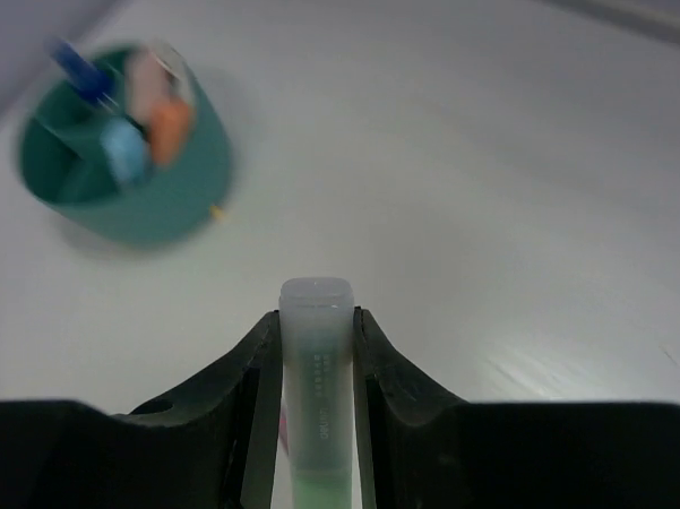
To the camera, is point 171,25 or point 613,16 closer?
point 613,16

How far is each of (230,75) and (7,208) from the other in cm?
27.7

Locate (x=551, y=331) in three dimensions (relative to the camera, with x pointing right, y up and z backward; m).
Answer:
(0.147, -0.054, -0.309)

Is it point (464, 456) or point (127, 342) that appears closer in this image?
point (464, 456)

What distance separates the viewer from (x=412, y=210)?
370 millimetres

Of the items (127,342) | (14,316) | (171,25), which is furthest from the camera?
(171,25)

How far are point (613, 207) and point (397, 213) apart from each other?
0.163m

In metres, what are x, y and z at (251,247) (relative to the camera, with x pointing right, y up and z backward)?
(-0.076, 0.006, -0.386)

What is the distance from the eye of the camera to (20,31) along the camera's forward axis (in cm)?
45.5

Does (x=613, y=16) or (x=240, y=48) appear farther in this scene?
(x=240, y=48)

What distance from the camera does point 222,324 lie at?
0.361 metres

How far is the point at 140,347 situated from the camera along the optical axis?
1.205 feet

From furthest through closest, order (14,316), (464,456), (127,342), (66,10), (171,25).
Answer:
(171,25)
(66,10)
(14,316)
(127,342)
(464,456)

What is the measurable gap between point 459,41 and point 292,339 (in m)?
0.407

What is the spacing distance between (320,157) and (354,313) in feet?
0.961

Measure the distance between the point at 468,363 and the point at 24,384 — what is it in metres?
0.369

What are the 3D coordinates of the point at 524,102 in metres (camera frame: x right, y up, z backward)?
(0.162, 0.134, -0.395)

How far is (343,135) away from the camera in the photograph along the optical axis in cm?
41.7

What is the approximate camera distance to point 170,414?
2.64 inches

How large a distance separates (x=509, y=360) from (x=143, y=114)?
0.315 meters

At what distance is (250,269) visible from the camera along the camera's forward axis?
37.7 centimetres

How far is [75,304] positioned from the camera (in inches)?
15.70

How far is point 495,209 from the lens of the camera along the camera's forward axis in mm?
356
